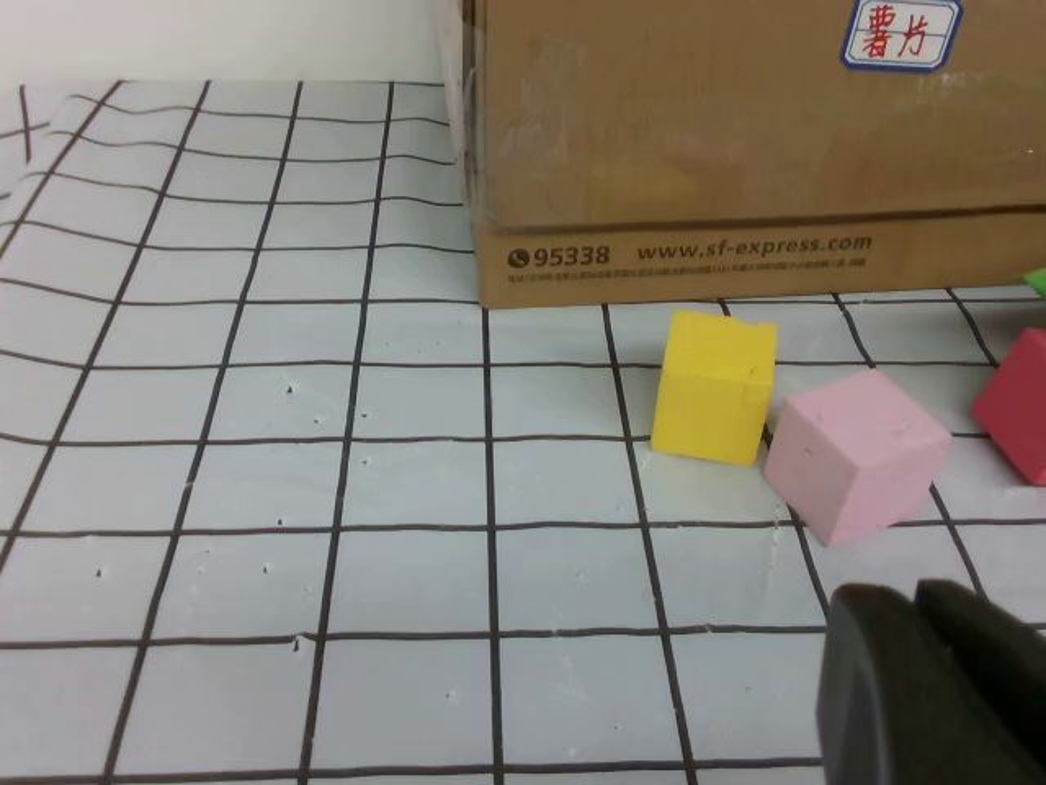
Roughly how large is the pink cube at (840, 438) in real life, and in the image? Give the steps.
Real size ≈ 5.4 cm
Endpoints: (800, 392), (910, 516)
Size in pixels = √((910 − 800)² + (516 − 392)²) = 166 px
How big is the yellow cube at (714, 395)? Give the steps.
Real size ≈ 5.0 cm
Endpoints: (704, 458), (728, 316)
Size in pixels = √((728 − 704)² + (458 − 316)²) = 144 px
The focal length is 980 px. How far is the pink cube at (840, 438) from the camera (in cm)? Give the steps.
Depth = focal length × real size / size in pixels = 980 × 5.4 / 166 = 31.9 cm
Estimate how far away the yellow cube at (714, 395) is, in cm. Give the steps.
Depth = focal length × real size / size in pixels = 980 × 5.0 / 144 = 34.0 cm
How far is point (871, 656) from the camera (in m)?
0.094
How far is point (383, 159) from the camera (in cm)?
49.8
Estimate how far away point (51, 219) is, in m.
0.444
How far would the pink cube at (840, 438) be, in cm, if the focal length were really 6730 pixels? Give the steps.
Depth = focal length × real size / size in pixels = 6730 × 5.4 / 166 = 218.9 cm
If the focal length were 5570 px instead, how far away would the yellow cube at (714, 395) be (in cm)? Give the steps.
Depth = focal length × real size / size in pixels = 5570 × 5.0 / 144 = 193.4 cm
